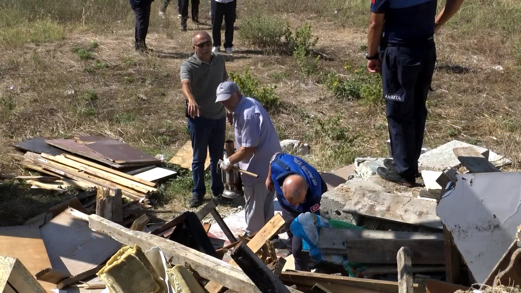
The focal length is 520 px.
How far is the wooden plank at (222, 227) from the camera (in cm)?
557.0
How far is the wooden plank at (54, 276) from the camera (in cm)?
468.4
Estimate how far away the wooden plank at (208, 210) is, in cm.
532.0
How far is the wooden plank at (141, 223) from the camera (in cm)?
534.8
